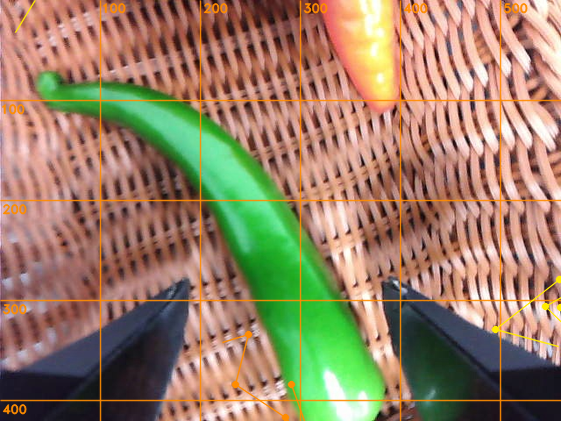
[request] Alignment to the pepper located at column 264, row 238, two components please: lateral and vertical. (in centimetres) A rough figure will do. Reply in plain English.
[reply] The lateral and vertical move bringing the gripper in line with the pepper located at column 264, row 238 is 1 cm left and 2 cm up.
